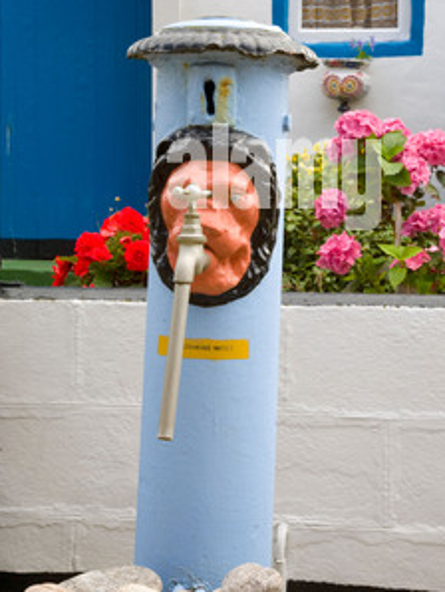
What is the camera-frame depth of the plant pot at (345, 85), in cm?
502.0
